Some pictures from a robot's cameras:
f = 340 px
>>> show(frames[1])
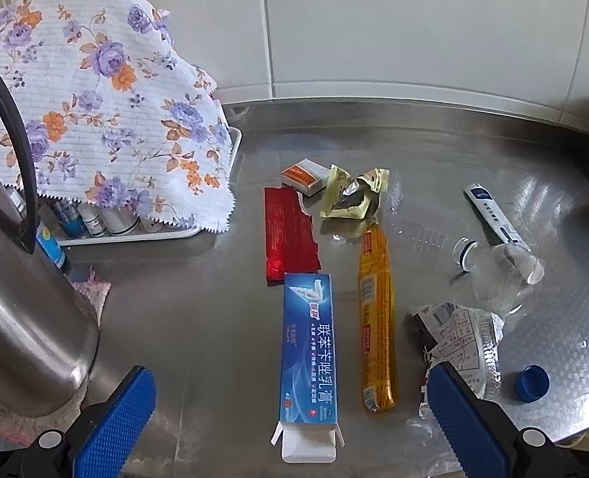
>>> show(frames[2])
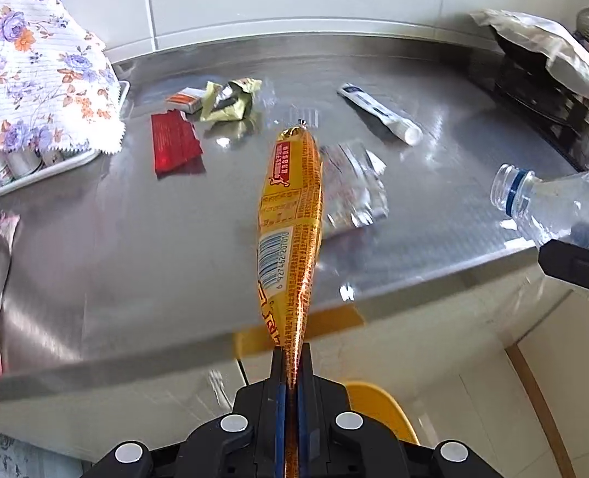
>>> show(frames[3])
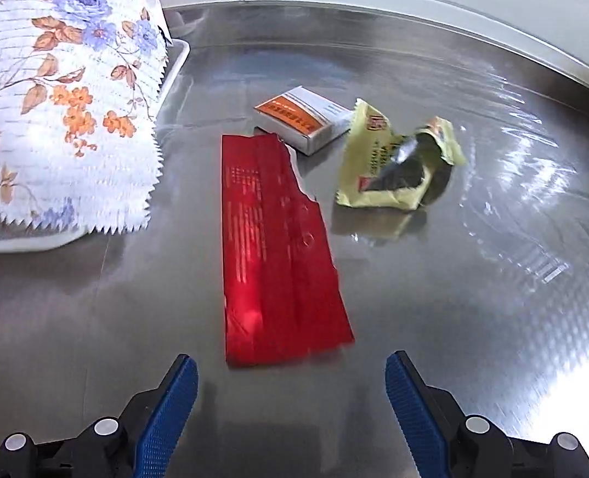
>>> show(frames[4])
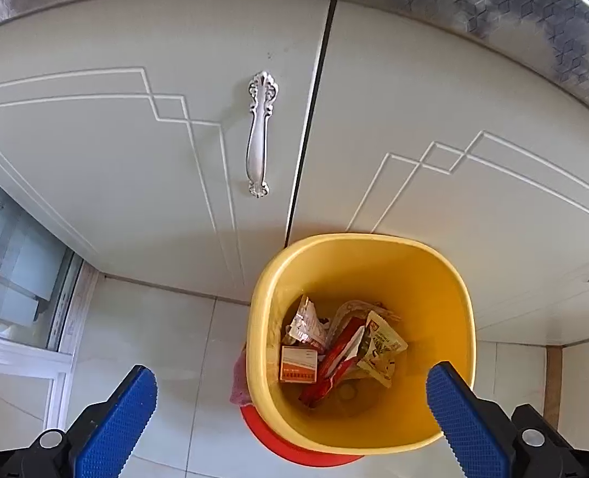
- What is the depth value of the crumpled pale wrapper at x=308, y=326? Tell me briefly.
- Looks like 44.1 centimetres.
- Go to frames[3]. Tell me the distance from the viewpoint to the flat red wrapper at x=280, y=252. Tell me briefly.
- Estimated at 15.7 centimetres.
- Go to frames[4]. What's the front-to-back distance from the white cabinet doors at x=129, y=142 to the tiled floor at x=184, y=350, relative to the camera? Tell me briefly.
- 47.1 centimetres more distance.
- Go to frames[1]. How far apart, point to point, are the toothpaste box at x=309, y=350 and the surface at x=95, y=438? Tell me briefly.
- Somewhere around 19.4 centimetres.
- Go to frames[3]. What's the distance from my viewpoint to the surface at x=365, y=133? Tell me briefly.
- 18.8 centimetres from the camera.
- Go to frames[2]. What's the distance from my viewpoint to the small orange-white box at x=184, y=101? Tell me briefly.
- Approximately 41.2 centimetres.
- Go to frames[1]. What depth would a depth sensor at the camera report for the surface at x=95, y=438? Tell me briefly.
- Around 6.4 centimetres.
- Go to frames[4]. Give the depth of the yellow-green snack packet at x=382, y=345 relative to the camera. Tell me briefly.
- Approximately 44.9 centimetres.
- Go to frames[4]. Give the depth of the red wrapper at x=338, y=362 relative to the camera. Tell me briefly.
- It's roughly 43.9 centimetres from the lens.
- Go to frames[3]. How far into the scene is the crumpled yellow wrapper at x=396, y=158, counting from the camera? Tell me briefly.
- I'd say 16.9 centimetres.
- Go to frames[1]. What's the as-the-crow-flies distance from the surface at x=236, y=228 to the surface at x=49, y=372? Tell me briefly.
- My estimate is 25.5 centimetres.
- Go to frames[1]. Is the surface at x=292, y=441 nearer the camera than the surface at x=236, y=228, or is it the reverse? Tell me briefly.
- The nearer one is the surface at x=292, y=441.
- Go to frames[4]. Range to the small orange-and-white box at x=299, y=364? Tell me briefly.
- It's about 44.3 centimetres away.
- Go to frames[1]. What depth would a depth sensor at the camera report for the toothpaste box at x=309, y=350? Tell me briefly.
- The depth is 24.4 centimetres.
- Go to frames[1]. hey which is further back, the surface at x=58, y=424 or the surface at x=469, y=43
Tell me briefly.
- The surface at x=469, y=43 is further away.
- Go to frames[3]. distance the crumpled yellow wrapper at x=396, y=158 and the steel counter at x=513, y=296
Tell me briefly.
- I get 10.6 centimetres.
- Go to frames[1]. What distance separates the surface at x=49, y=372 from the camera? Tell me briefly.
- Depth: 21.8 centimetres.
